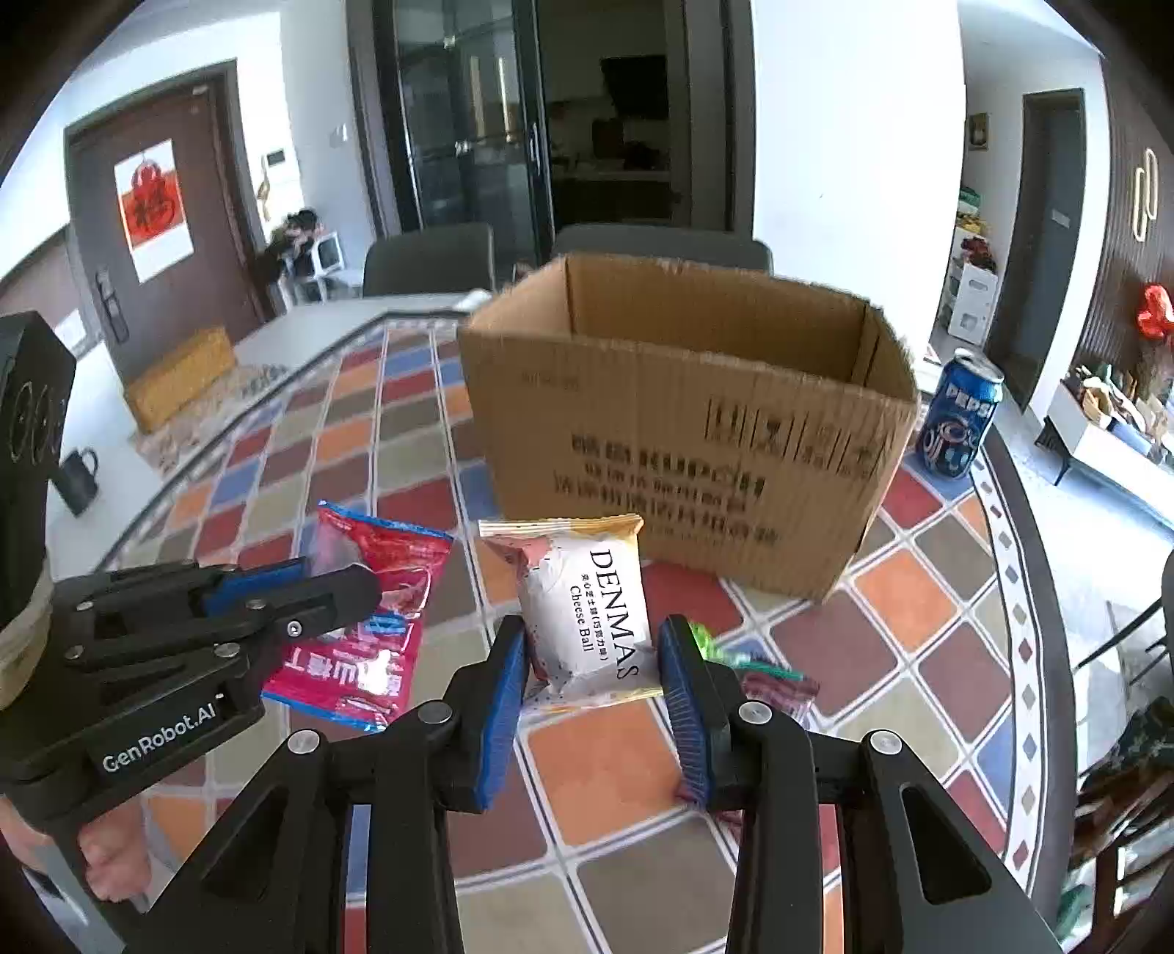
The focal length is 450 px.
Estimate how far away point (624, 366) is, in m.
0.193
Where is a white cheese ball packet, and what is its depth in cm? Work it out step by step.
Location: (580, 591)
Opposite edges: (560, 519), (580, 707)
Span in the image = √((580 - 560)² + (707 - 519)²) = 189 px
True span ≈ 4.8 cm
Depth = focal length × true span / span in the image = 450 × 4.8 / 189 = 11.4 cm
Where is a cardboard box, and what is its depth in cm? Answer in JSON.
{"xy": [739, 409], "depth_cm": 18.4}
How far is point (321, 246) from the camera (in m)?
1.564
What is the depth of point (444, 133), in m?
1.256
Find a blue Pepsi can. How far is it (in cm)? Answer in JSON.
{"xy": [960, 415], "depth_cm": 28.4}
